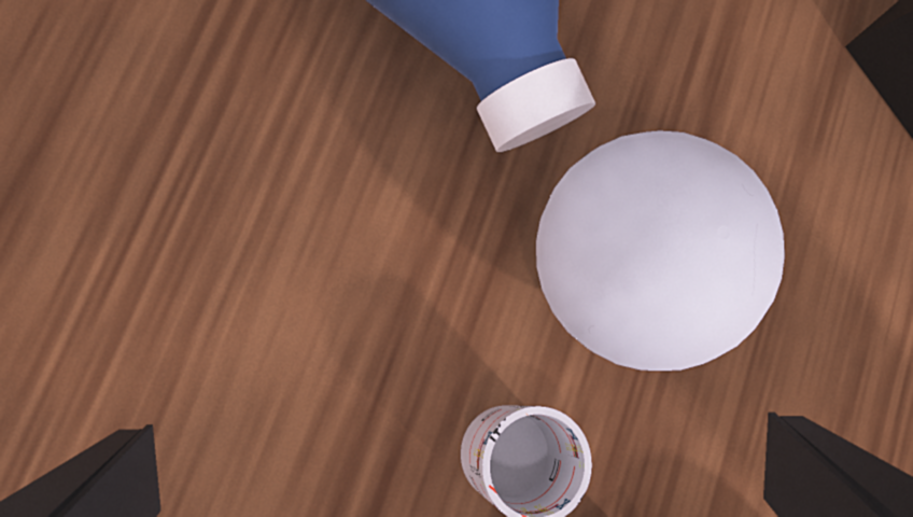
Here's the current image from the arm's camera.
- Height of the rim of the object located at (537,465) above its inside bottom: 0.025 meters
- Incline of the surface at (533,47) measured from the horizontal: 2°
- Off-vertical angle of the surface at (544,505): 2°
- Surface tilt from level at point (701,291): 23°
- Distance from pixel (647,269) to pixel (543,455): 0.077 meters
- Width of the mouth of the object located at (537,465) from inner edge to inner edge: 0.027 meters
